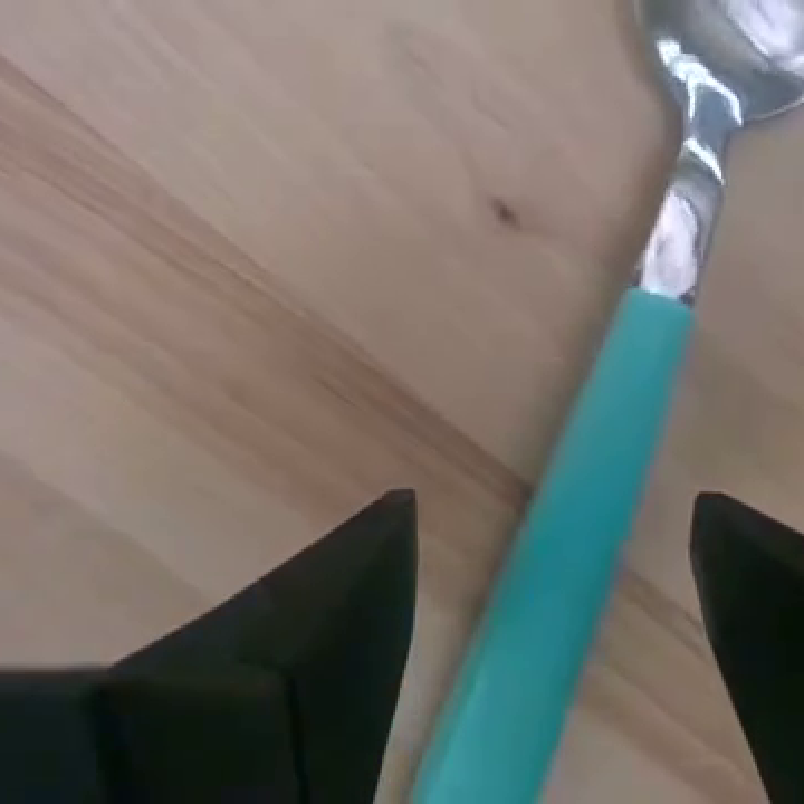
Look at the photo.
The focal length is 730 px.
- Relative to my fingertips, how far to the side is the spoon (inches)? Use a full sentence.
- The side-to-side move that centers the gripper on the spoon is 1.1 inches to the right.
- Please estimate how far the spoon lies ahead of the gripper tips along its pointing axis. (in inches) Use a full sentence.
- The approach depth from the fingertips to the spoon is about 1.0 inches.
